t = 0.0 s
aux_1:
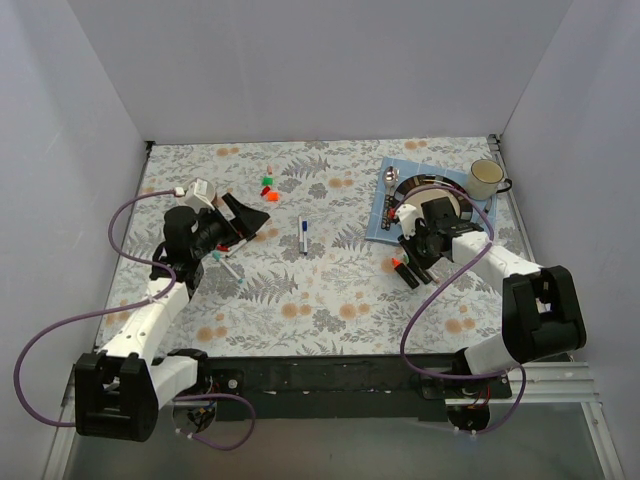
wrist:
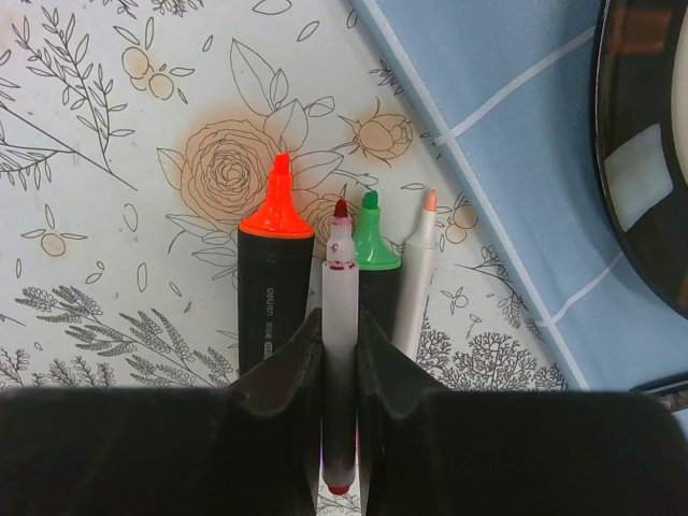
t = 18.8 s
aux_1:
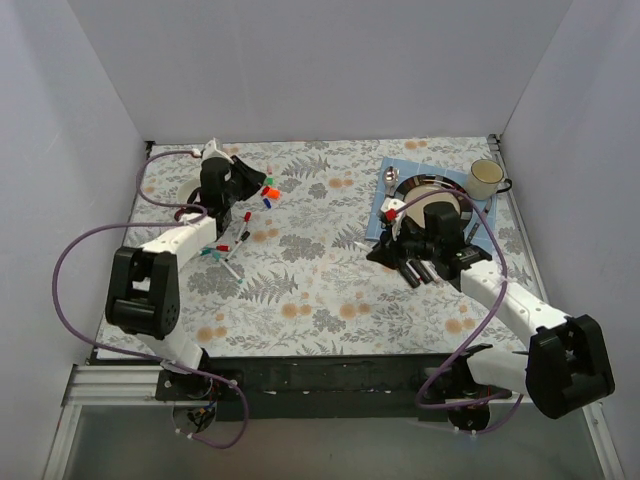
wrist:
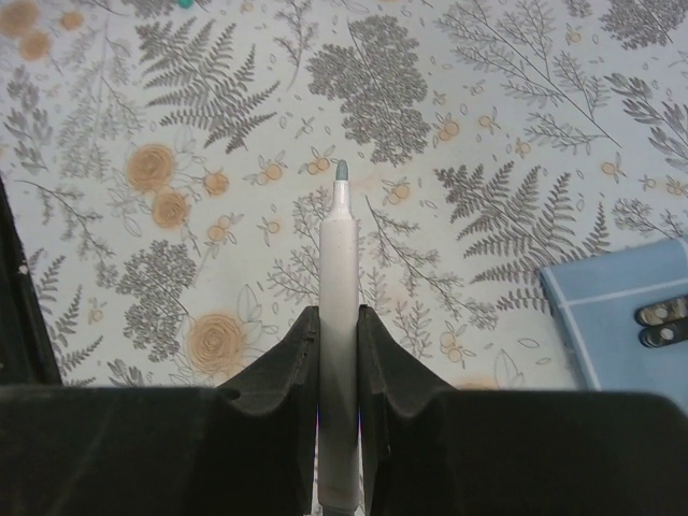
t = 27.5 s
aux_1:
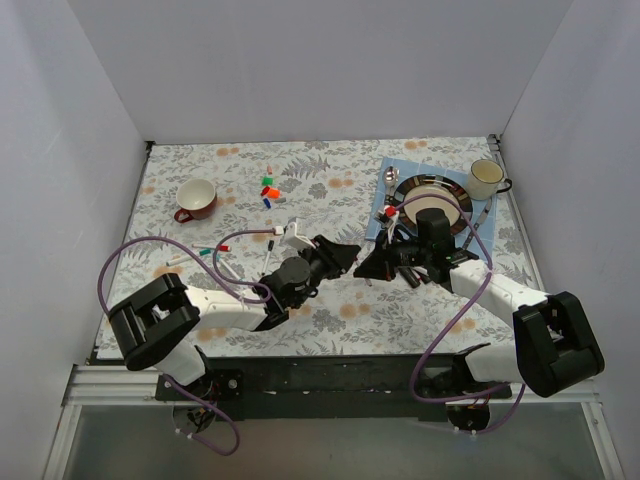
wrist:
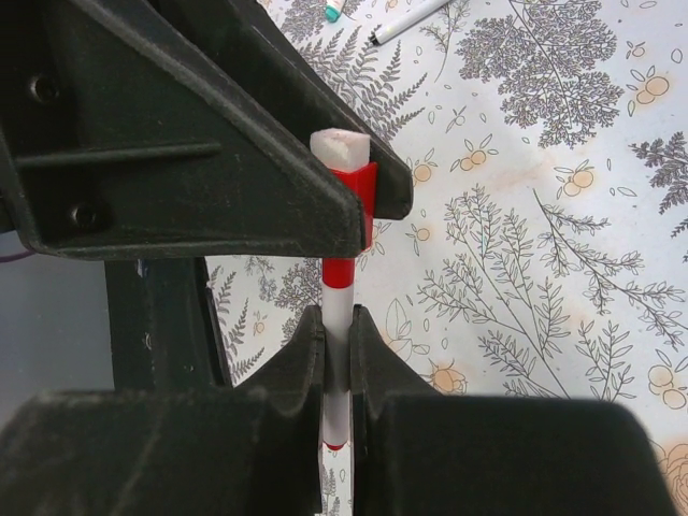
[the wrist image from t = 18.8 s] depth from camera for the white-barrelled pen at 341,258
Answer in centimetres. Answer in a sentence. It's roughly 12.6 centimetres from the lens.
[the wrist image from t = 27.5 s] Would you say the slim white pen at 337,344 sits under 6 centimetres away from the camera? no
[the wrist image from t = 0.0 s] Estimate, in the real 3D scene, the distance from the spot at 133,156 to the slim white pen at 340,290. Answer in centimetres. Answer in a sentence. It's about 9.5 centimetres.
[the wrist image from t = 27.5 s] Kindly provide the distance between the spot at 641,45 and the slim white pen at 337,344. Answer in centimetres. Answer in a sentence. They're about 24.5 centimetres apart.
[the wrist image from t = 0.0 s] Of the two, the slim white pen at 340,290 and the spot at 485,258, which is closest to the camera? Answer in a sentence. The slim white pen at 340,290 is in front.
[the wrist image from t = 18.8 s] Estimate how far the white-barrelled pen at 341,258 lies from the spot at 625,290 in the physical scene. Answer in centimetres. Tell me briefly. Straight line: 21.7 centimetres.
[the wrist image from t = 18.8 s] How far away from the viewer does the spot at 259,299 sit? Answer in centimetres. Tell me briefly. About 28.7 centimetres from the camera.
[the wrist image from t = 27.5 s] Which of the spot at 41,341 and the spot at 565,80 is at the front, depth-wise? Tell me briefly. The spot at 565,80, it seems.
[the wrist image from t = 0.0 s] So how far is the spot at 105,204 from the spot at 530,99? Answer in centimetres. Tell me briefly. Roughly 15.7 centimetres in a straight line.
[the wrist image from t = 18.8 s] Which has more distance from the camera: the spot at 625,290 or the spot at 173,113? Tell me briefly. The spot at 173,113.
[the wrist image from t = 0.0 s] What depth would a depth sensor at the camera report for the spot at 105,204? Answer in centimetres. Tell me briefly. 15.7 centimetres, roughly.
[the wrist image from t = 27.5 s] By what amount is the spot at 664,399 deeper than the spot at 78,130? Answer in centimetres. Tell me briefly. 8.3 centimetres more distance.
